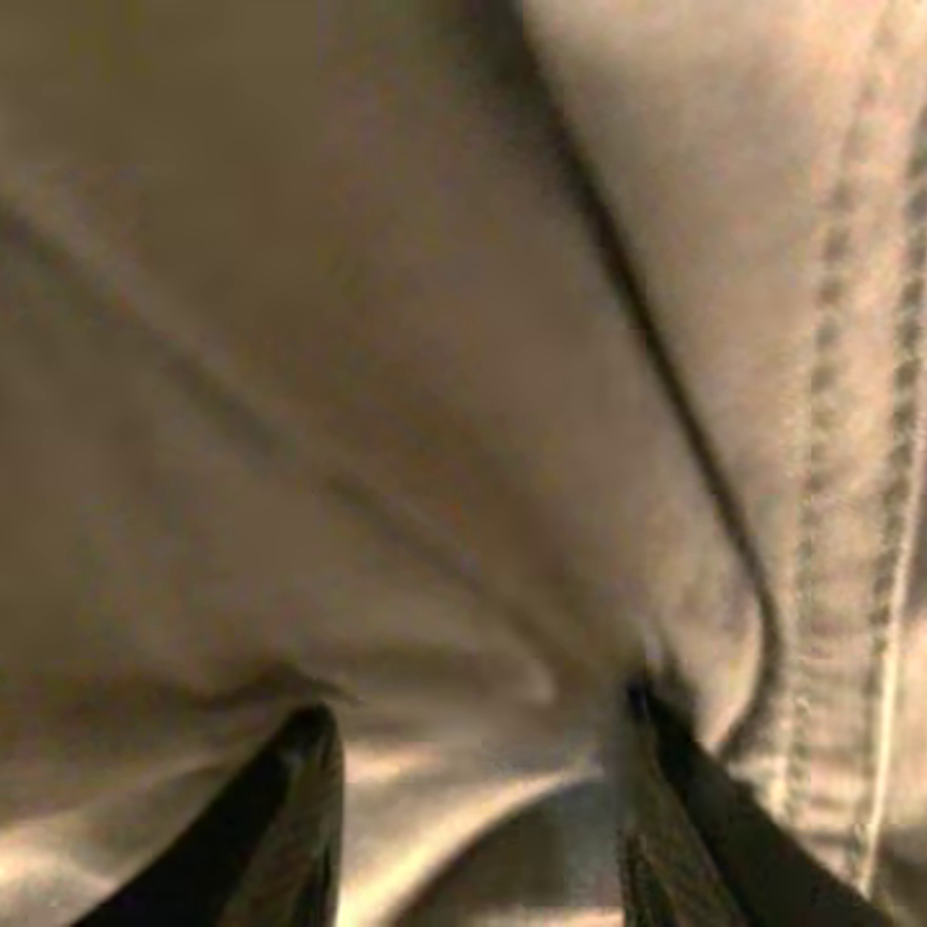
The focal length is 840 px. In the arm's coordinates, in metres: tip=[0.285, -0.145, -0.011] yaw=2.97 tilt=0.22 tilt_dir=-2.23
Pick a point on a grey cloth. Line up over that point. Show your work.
Grey cloth: at (415, 361)
Spot straight below the gripper: (470, 754)
Gap right in the image: about -0.006 m
Gap up in the image: about 0.046 m
Image right, in the arm's axes = (cos(yaw), sin(yaw)) = (cos(2.97), sin(2.97)) = (-0.985, 0.171)
Image up, in the arm's axes = (-sin(yaw), cos(yaw)) = (-0.171, -0.985)
Move = gap right * image right + gap up * image up = -0.006 * (-0.985, 0.171) + 0.046 * (-0.171, -0.985) = (-0.002, -0.046) m
Target = tip + move = (0.285, -0.145) + (-0.002, -0.046) = (0.283, -0.191) m
Distance to move = sqrt((-0.002)^2 + (-0.046)^2) = 0.046 m
Already lined up (within 0.02 m)? 0.046 >= 0.02, so no
